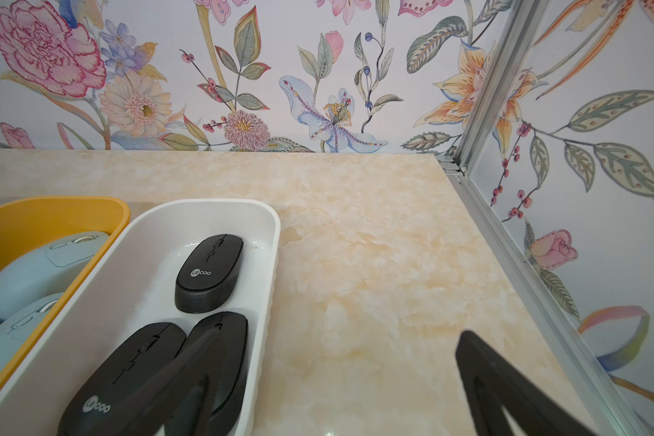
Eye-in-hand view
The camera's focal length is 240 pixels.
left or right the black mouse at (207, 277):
left
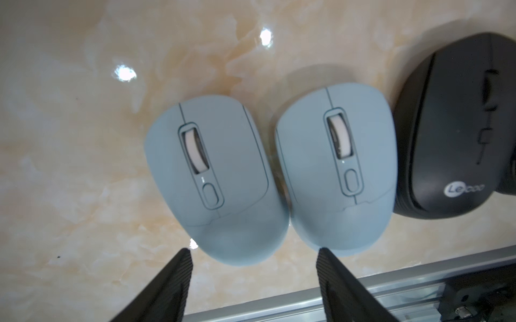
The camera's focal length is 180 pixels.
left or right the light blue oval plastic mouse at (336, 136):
right
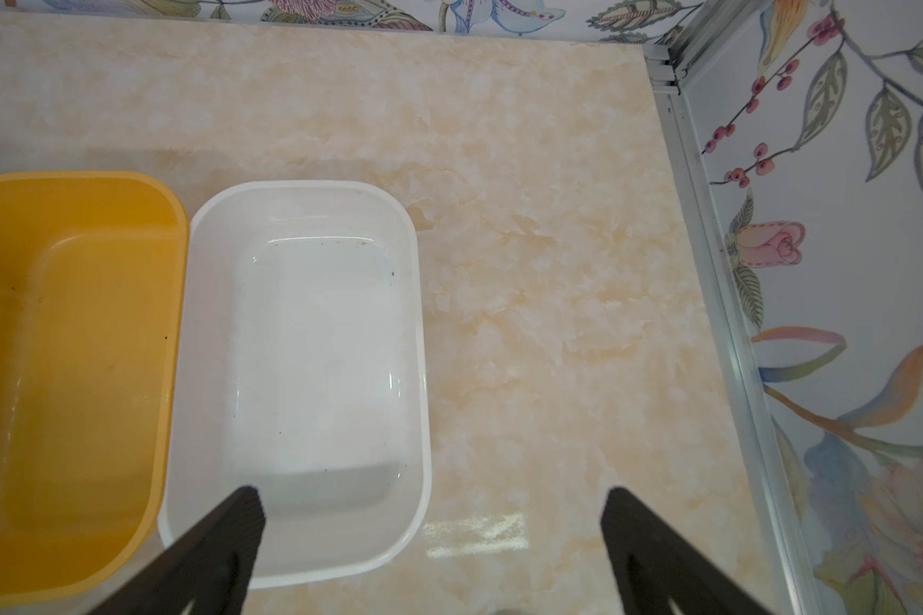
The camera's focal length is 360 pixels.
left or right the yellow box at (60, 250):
left
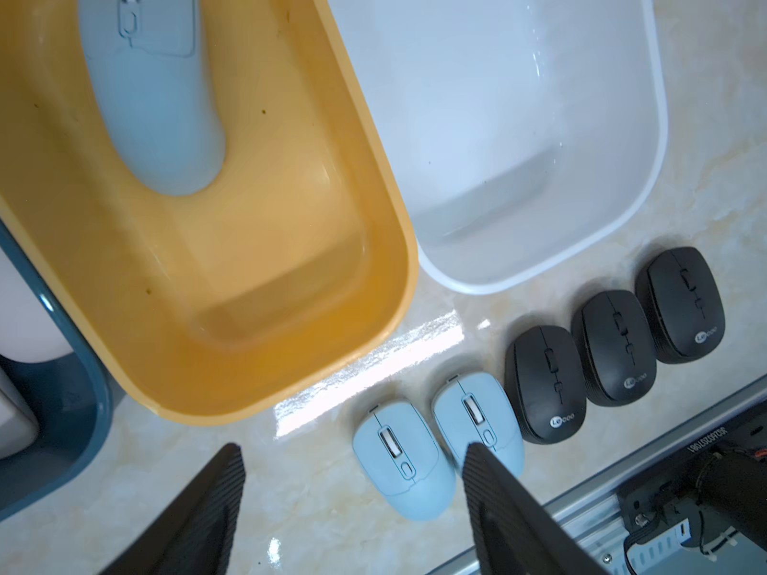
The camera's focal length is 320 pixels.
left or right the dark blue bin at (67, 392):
left
